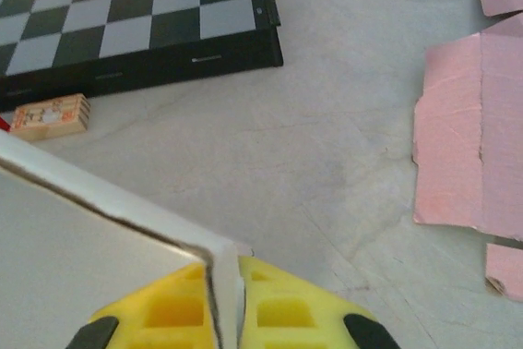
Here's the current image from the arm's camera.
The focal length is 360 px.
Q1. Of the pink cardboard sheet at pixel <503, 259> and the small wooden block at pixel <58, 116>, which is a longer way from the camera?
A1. small wooden block

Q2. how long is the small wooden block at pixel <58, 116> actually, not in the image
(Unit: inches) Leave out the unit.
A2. 2.5

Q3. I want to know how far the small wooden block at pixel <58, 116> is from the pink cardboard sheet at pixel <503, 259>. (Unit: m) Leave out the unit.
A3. 0.302

